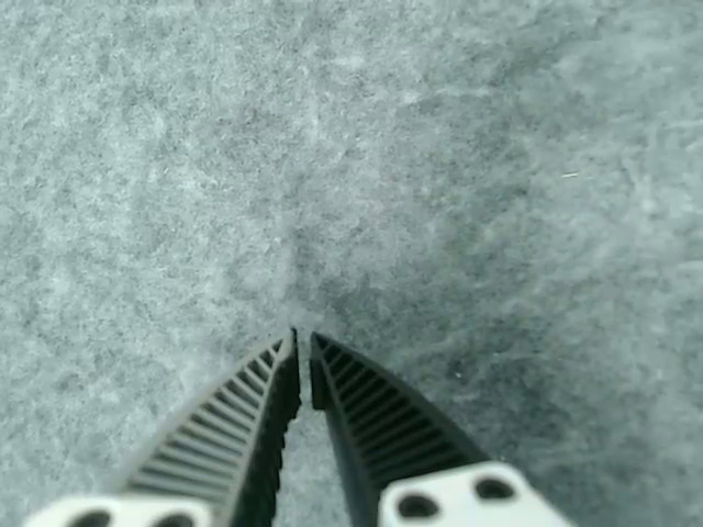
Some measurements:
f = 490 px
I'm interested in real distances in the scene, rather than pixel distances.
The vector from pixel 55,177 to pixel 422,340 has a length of 148 mm.
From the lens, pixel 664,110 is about 141 mm away.
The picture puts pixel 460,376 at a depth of 137 mm.
